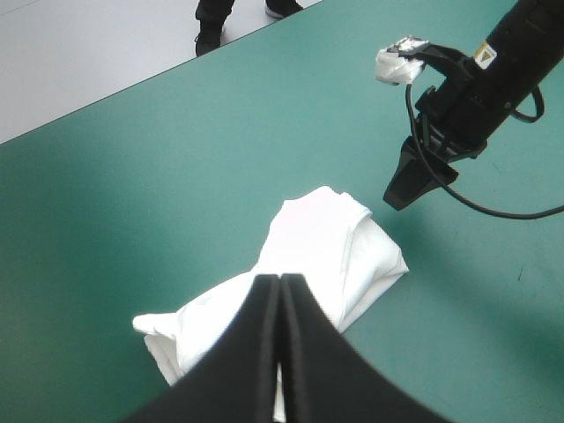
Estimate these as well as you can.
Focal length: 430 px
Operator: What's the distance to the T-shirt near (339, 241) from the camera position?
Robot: 50.6cm or so.
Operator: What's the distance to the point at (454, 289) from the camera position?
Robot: 47.5cm or so.
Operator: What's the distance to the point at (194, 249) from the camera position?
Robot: 51.5cm or so.
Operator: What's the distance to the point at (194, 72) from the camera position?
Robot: 66.2cm or so.
